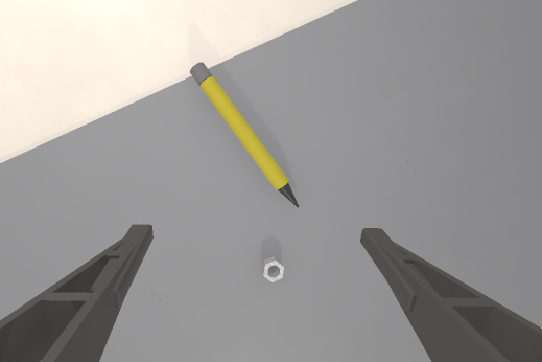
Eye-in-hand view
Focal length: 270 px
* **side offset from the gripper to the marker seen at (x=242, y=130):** 0.4cm left
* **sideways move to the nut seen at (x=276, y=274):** 2.4cm right
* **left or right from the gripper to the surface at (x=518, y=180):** right
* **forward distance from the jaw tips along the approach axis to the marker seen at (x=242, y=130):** 10.9cm
